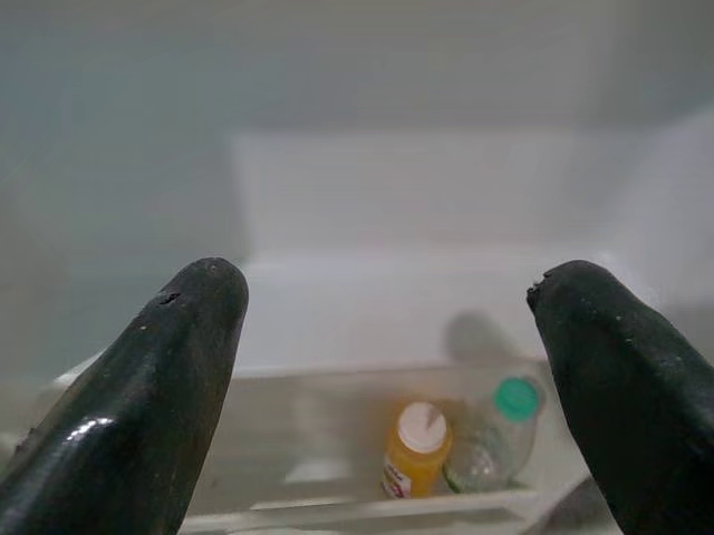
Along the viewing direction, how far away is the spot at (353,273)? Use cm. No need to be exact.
about 22 cm
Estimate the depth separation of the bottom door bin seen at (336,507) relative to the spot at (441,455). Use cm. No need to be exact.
about 5 cm
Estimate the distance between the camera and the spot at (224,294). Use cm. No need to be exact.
about 9 cm
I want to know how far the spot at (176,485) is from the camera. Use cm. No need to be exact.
about 7 cm
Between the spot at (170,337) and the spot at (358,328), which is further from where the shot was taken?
the spot at (358,328)
